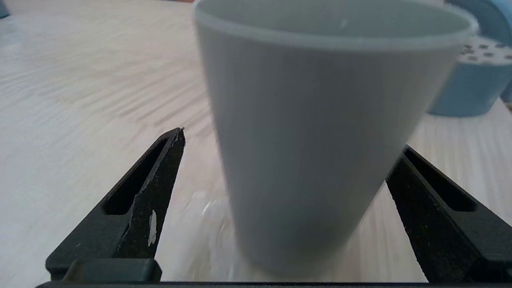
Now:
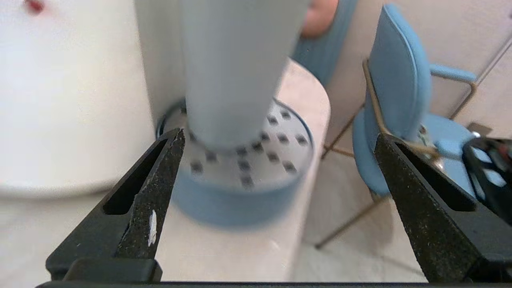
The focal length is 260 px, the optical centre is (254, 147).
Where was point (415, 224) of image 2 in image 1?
on the gripper
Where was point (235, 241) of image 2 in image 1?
[450, 123]
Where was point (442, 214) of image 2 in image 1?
on the gripper
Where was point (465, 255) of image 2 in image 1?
on the gripper
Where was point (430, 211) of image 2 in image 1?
on the gripper
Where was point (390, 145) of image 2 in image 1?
on the gripper
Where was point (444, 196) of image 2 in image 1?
on the gripper
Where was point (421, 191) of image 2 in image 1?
on the gripper
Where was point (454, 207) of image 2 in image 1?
on the gripper
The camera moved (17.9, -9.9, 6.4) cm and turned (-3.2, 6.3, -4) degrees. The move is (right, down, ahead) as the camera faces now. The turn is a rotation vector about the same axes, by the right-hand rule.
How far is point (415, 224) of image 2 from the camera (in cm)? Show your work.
Same point in image 1: it moves with the camera, so can't triangulate
Depth by eye ≈ 8.7 cm
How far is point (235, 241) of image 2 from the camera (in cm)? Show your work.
Same point in image 1: (450, 123)
Lens distortion: small
Without the rotation = (450, 123) rotated by (3.2, -6.3, 4) degrees = (411, 122)
Shift in x = 411 − 235 = 176 px
Pixels from centre = 411 − 254 = 157 px
Depth = (focal length × move right − pixels from centre × move ahead) / shift = (260 × 17.9 − 157 × 6.4) / 176 = (4654 − 1004.8) / 176 = 3649.2 / 176 = 20.7 cm
